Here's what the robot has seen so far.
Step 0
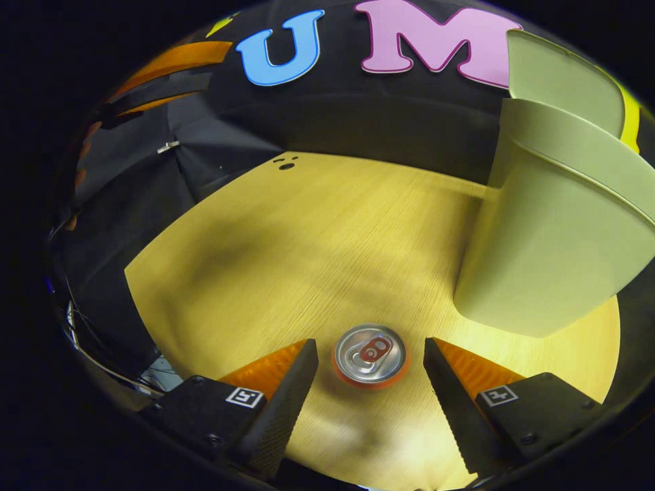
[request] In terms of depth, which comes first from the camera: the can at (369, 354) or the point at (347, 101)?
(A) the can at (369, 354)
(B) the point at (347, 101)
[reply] (A) the can at (369, 354)
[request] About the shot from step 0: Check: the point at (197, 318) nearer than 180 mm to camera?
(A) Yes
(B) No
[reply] (B) No
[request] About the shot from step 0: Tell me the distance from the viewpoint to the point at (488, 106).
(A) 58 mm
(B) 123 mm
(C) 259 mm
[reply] (C) 259 mm
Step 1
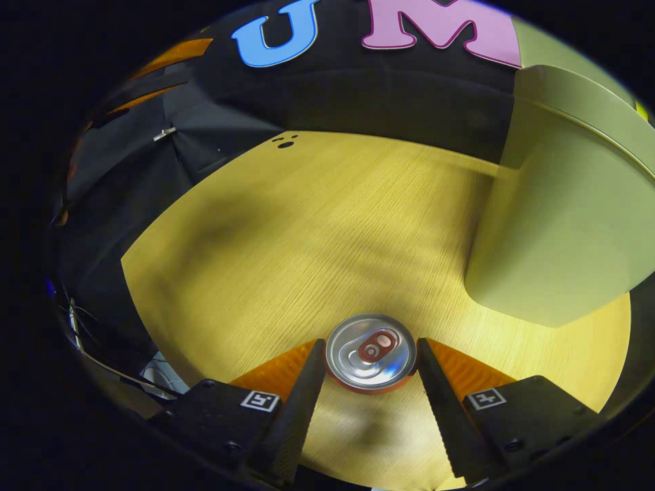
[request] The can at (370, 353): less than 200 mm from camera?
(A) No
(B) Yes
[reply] (B) Yes
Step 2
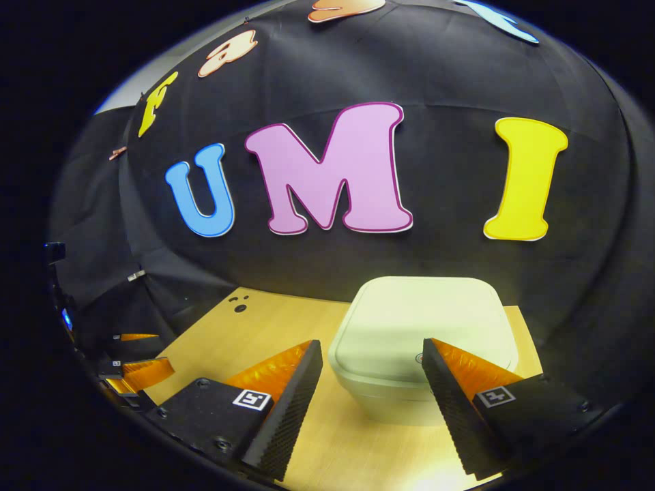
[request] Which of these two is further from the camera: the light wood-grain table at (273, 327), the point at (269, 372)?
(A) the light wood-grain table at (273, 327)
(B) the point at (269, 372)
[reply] (A) the light wood-grain table at (273, 327)
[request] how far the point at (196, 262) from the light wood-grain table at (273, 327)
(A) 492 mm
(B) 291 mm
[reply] (A) 492 mm
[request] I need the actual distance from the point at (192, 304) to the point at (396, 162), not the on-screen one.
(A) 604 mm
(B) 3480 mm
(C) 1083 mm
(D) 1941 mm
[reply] (C) 1083 mm
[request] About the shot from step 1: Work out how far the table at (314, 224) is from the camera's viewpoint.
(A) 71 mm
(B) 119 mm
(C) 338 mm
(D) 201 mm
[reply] (C) 338 mm
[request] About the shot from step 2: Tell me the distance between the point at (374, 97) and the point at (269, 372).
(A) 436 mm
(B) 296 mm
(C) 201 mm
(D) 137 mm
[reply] (A) 436 mm
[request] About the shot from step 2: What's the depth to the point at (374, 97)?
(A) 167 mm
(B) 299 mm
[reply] (B) 299 mm
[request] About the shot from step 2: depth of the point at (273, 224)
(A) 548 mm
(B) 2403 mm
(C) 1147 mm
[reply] (A) 548 mm
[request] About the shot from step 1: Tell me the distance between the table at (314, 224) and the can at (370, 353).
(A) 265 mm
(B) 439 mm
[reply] (A) 265 mm
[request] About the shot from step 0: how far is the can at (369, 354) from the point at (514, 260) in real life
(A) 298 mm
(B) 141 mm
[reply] (B) 141 mm
